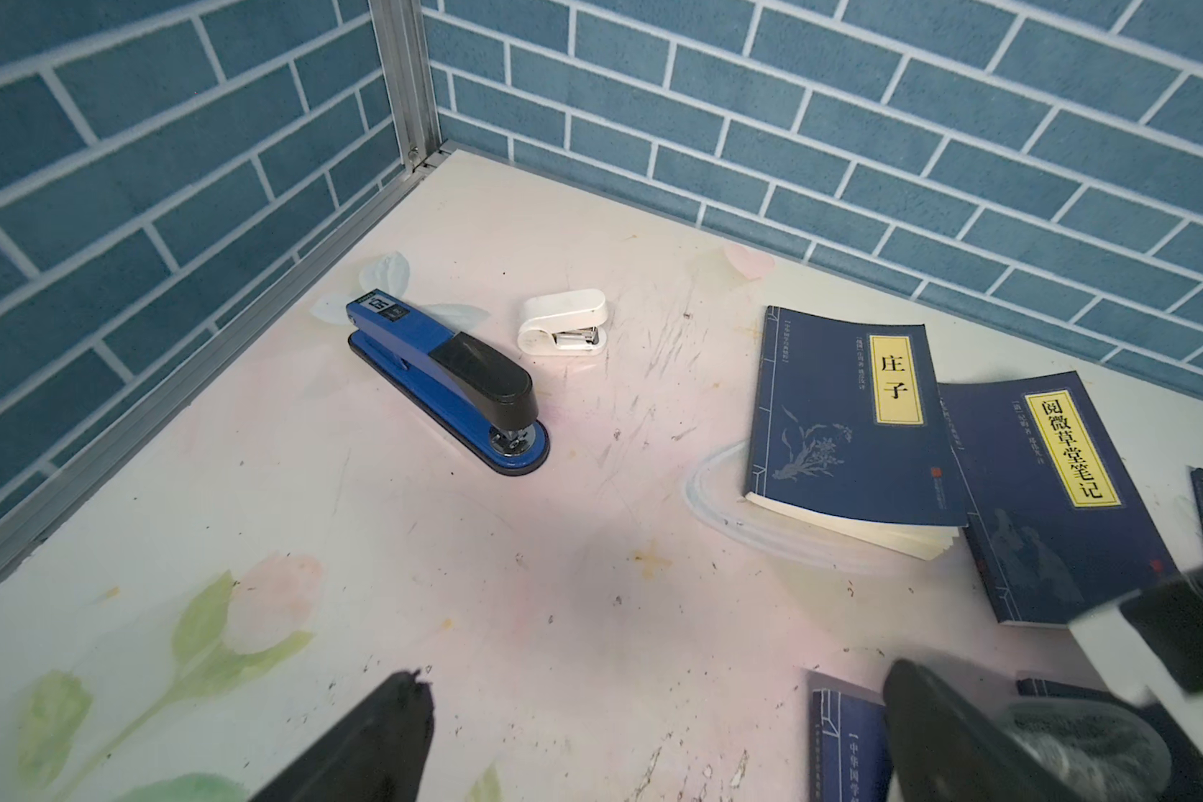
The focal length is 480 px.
So between the small white stapler and the dark blue book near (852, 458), which one is the smaller item in reality?
(1) the small white stapler
(2) the dark blue book
1
In this image, would the small white stapler be right or left of the dark blue book?
(1) left
(2) right
1
Regarding the picture, is the small white stapler down or up from the dark blue book?
(1) up
(2) down
1
